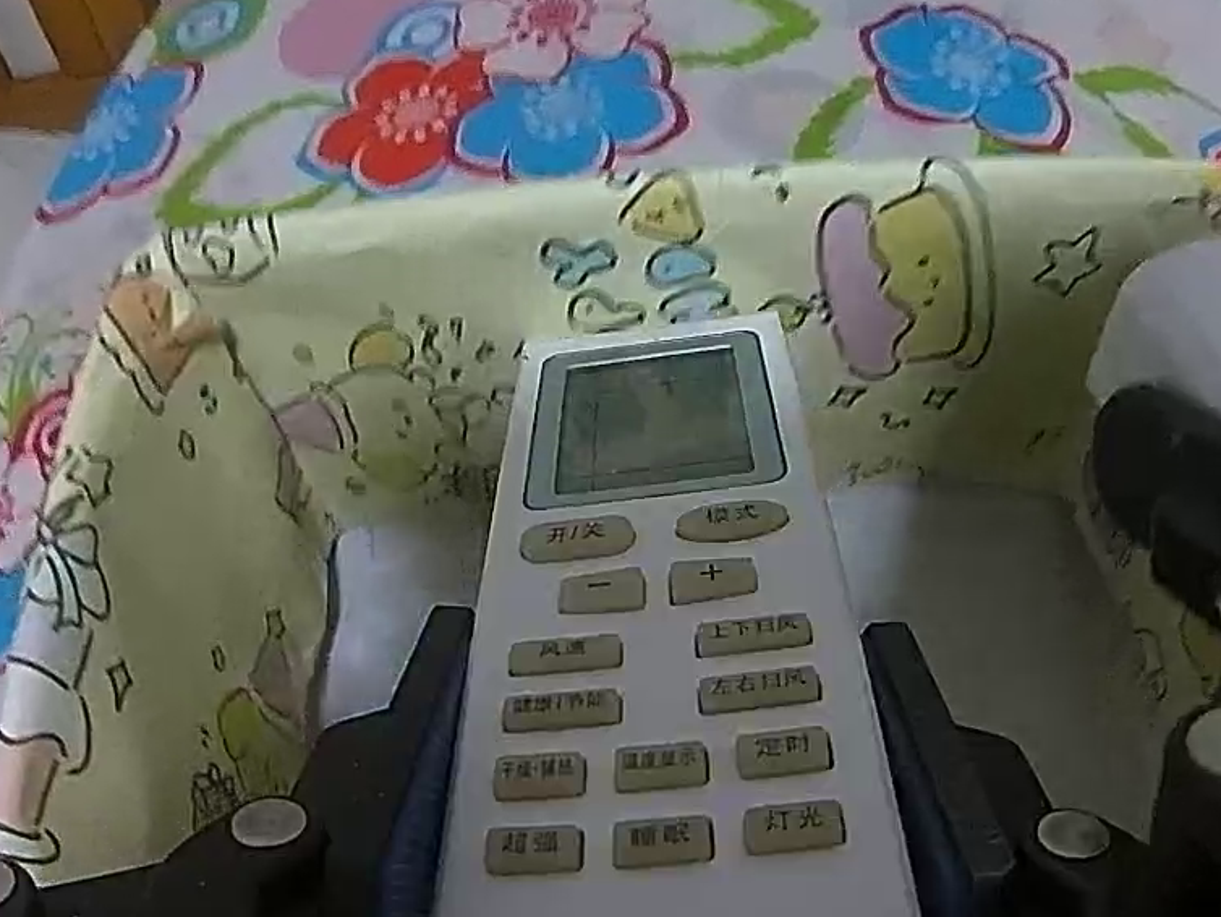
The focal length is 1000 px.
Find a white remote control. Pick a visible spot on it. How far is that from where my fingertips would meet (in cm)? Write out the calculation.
Where the fingertips would meet: pixel (659, 640), depth: about 13.1 cm
White remote control: pixel (672, 890), depth: about 8.0 cm
Ahead = object depth - fingertip depth = 8.0 - 13.1 = -5.1 cm
Right of the fingertips: about 0.1 cm
Down from the fingertips: about 1.0 cm
Straight-line distance = sqrt(ahead^2 + right^2 + down^2) = sqrt((-5.1)^2 + 0.1^2 + 1.0^2) = 5.2 cm
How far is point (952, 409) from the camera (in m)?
0.19
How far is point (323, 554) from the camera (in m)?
0.20
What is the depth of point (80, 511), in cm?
12.0
